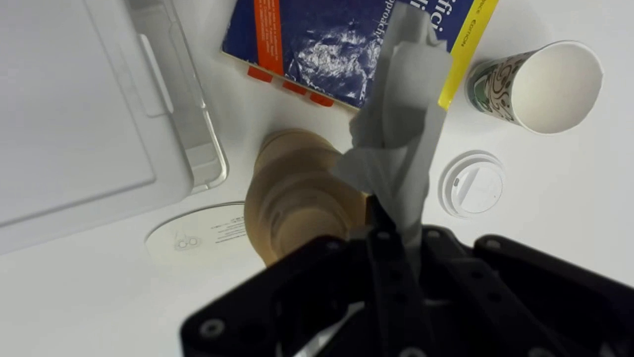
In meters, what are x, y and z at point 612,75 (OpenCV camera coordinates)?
(0.364, -0.129, 0.452)

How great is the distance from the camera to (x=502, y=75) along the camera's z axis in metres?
0.350

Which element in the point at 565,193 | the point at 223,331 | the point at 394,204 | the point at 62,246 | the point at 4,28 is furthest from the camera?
the point at 565,193

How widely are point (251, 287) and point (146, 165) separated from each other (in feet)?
0.756

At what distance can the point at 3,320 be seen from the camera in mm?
439

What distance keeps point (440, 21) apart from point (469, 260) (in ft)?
1.085

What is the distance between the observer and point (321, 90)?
0.371 m

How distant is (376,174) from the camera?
144 millimetres

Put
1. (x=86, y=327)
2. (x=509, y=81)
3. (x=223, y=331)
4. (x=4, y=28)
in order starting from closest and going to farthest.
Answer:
(x=223, y=331), (x=4, y=28), (x=509, y=81), (x=86, y=327)

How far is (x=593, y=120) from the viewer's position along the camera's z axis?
464 mm

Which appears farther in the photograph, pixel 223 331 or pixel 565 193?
pixel 565 193

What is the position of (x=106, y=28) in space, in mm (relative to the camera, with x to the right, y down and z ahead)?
(-154, -109, 263)

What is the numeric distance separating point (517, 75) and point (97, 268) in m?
0.498

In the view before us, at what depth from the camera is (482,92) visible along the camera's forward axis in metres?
0.390

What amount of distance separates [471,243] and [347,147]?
0.728 ft

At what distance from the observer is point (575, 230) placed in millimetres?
510

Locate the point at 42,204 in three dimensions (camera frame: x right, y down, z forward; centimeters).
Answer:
(-22.2, 2.0, 29.1)

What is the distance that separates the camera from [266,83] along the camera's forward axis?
402mm

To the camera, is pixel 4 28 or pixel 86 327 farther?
pixel 86 327

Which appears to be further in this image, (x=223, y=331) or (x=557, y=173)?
(x=557, y=173)

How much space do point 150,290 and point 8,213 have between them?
0.202 m

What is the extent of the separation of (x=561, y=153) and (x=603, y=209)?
116 millimetres

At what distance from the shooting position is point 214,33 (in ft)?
1.253
